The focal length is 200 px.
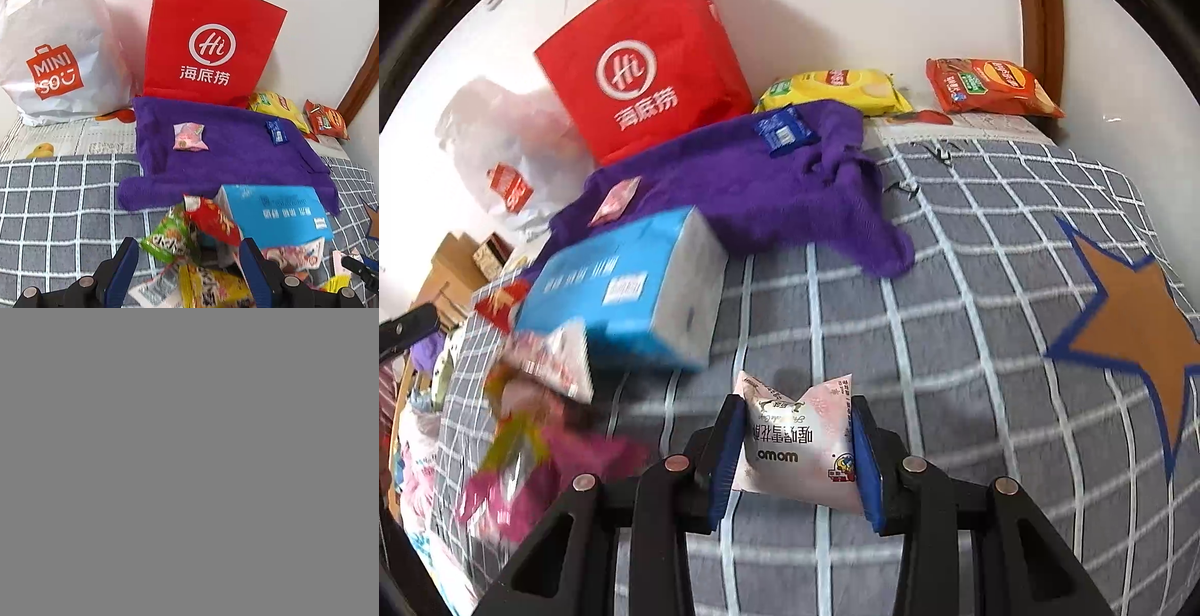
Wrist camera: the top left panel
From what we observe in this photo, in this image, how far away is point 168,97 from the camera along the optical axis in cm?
39.6

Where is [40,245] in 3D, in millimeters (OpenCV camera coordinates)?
(-180, 99, 178)

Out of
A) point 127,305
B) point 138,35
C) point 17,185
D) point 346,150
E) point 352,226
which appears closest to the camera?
point 127,305

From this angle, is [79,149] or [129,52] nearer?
[79,149]

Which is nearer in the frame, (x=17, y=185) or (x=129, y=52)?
(x=17, y=185)

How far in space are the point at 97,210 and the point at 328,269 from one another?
1.154 ft

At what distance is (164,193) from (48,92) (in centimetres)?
27.2

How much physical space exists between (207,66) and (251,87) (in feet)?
0.34

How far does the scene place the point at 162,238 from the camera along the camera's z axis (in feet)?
0.66

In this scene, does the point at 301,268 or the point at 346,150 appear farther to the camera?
the point at 346,150

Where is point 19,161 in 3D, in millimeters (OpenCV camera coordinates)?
(-262, -3, 235)

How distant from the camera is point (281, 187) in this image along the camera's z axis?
246 mm

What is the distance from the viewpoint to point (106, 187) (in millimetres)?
251

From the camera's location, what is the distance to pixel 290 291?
0.06 metres

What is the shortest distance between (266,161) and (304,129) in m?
0.23

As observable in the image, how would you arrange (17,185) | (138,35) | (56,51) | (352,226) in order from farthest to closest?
(138,35) > (352,226) > (56,51) > (17,185)

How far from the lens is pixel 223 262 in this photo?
0.20 metres

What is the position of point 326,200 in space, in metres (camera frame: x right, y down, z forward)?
(0.252, 0.075, 0.308)

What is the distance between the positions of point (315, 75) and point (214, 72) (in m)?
0.38

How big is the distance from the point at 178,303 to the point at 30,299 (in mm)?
148

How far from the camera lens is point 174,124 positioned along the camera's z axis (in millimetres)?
368

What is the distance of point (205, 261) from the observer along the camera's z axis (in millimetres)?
213

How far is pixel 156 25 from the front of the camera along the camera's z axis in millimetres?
291
